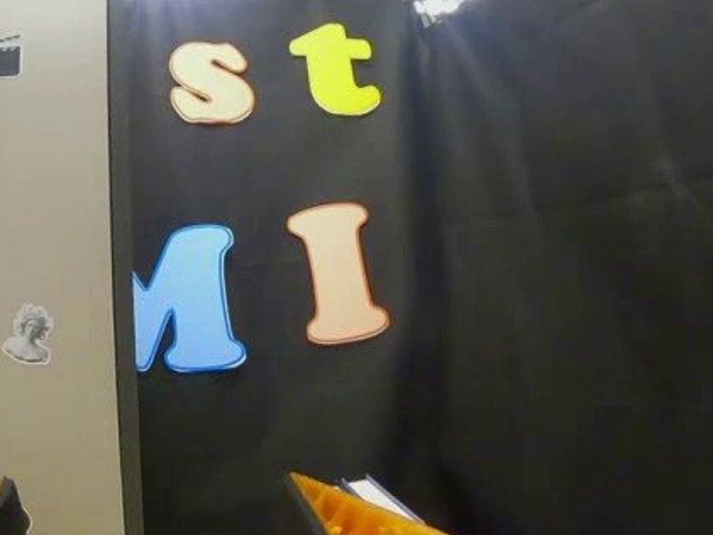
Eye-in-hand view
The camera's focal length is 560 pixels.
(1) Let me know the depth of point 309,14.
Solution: ~109.4 cm
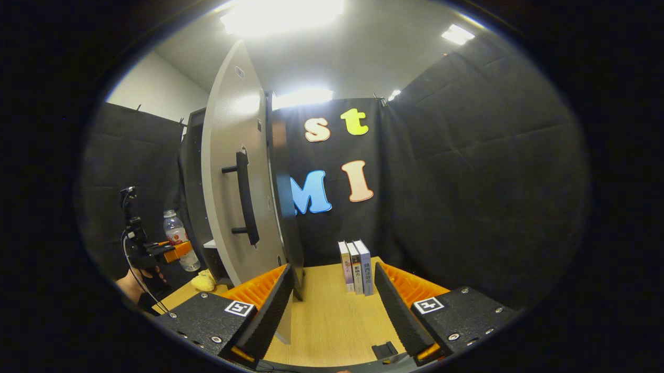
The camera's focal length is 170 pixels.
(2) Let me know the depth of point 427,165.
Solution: ~73.9 cm
